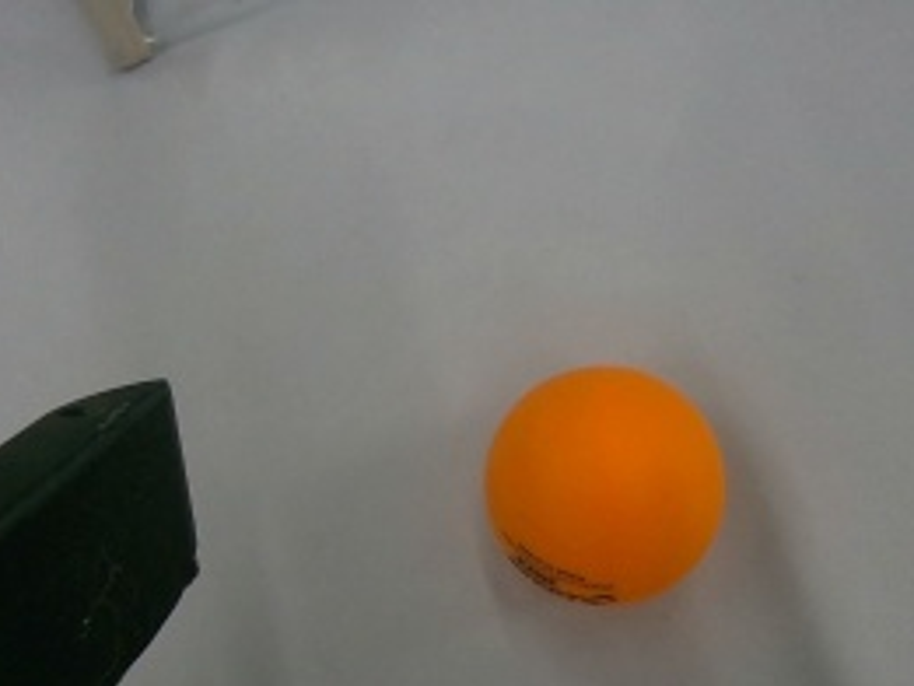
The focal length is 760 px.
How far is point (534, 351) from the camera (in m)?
0.157
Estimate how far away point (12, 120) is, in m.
0.183
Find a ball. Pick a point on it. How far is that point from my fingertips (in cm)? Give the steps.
Where the fingertips would meet: at (566, 464), depth ≈ 11.2 cm
Ball: at (607, 484), depth ≈ 11.3 cm
Ahead = object depth - fingertip depth = 11.3 - 11.2 = 0.1 cm
Right of the fingertips ≈ 0.6 cm
Down from the fingertips ≈ 0.3 cm
Distance = √(ahead² + right² + down²) = √(0.1² + 0.6² + 0.3²) = 0.7 cm
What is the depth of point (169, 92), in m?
0.181
